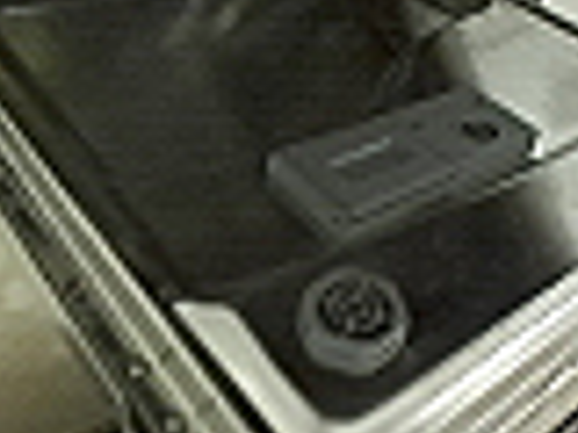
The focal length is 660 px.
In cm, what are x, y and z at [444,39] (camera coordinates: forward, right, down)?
(63.9, 15.6, -17.8)

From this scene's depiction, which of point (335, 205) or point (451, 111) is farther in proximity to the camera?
point (451, 111)

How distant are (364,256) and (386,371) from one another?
7.7cm

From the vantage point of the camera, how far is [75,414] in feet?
2.91

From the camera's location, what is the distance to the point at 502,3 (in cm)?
68.3

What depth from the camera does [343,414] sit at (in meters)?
0.29

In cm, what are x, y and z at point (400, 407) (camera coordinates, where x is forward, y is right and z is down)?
(30.1, 5.2, 8.8)

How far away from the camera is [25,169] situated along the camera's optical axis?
0.44 metres

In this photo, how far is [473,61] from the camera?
60.8 centimetres

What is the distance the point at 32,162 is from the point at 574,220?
0.35 metres

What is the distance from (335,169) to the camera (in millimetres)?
431

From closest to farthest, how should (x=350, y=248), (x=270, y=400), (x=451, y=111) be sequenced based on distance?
(x=270, y=400) → (x=350, y=248) → (x=451, y=111)

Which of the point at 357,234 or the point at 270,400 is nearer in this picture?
the point at 270,400

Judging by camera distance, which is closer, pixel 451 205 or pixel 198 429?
pixel 198 429

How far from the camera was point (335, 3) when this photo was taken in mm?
694

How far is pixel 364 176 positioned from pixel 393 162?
2.9 cm

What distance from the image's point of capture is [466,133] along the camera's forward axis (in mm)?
480

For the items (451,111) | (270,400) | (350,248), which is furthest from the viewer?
(451,111)

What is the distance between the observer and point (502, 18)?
669 mm

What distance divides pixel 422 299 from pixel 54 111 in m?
0.29

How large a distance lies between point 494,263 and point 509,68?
0.943 ft

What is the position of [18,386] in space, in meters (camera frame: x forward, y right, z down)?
(0.856, -0.329, 0.208)

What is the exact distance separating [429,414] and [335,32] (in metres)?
0.43
